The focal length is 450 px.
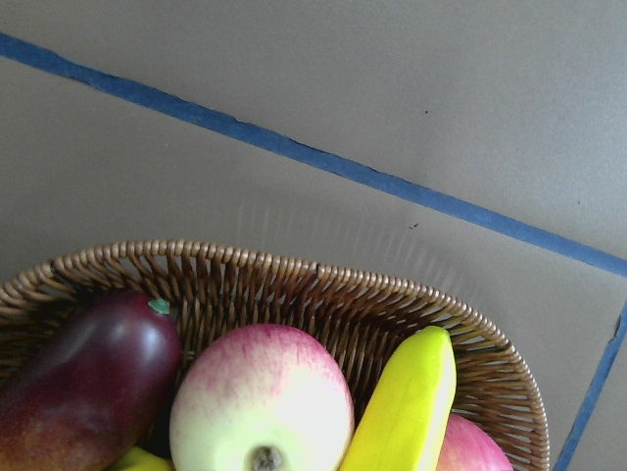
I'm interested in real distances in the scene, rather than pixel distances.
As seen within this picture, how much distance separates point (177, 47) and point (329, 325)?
0.161m

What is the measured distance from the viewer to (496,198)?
0.850 feet

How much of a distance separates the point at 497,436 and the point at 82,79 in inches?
11.22

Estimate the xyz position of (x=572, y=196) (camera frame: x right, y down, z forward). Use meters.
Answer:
(0.152, -0.022, 0.267)

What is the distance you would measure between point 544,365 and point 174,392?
8.75 inches

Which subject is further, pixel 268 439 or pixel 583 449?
pixel 583 449

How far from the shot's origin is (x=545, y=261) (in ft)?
0.890

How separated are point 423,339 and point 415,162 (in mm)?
94

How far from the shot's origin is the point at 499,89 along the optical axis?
0.815ft

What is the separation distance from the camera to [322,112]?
0.235m

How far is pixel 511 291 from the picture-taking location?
271 mm

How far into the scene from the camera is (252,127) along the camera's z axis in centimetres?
23.0

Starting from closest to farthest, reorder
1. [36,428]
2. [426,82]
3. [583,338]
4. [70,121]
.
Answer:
[36,428] < [70,121] < [426,82] < [583,338]

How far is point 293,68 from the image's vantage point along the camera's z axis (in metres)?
0.228

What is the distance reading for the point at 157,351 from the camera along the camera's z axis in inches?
7.38

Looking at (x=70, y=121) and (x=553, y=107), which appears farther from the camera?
(x=553, y=107)

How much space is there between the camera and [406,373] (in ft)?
0.667

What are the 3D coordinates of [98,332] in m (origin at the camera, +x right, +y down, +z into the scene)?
(-0.086, 0.039, 0.180)

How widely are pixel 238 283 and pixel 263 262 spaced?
0.027m

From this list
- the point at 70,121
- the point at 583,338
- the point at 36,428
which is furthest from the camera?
the point at 583,338

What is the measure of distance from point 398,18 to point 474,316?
0.509 ft

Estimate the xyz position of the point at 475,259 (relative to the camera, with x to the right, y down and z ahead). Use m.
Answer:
(0.094, 0.015, 0.263)

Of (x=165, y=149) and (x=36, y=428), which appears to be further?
(x=165, y=149)
